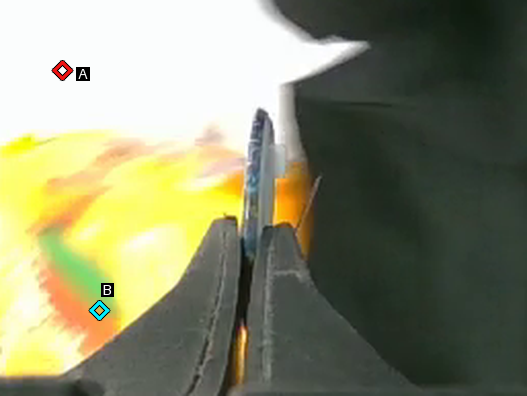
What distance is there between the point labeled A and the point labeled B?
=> As the crow flies, the point labeled A to the point labeled B is 0.147 m.
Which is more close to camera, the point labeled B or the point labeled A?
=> Measured from the camera, the closer of the point labeled B and the point labeled A is the point labeled B.
